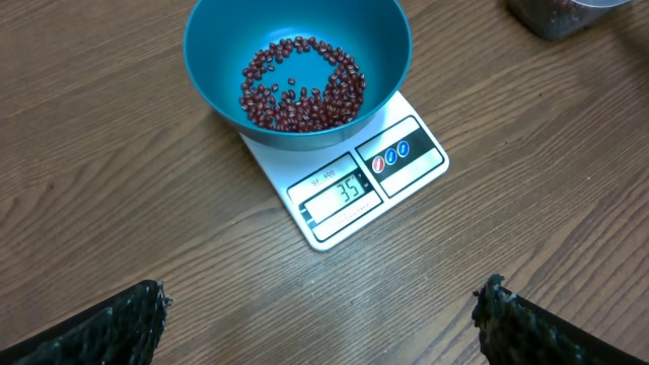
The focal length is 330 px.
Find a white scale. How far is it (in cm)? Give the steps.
Location: (341, 183)
Edge pixels: (280, 196), (415, 111)
Apparent size = √((415 - 280)² + (196 - 111)²) = 160 px
Physical size ≈ 15.1 cm
Distance from the camera = focal length × physical size / apparent size = 330 × 15.1 / 160 = 31.1 cm
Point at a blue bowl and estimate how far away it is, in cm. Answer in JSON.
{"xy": [233, 26], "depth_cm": 28.3}
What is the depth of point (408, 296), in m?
0.280
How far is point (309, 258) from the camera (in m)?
0.289
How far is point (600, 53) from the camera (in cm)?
37.6
